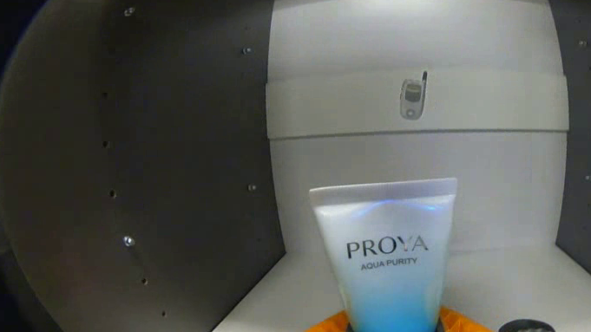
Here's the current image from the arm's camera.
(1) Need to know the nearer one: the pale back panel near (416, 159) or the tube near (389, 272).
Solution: tube
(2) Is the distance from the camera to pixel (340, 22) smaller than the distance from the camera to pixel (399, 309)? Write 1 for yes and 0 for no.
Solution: 0
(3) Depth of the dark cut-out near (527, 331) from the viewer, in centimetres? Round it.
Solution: 12
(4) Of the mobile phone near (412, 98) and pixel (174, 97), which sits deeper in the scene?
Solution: mobile phone near (412, 98)
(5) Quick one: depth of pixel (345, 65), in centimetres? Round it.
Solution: 29
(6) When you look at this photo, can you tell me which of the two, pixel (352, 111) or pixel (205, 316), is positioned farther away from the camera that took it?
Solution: pixel (352, 111)
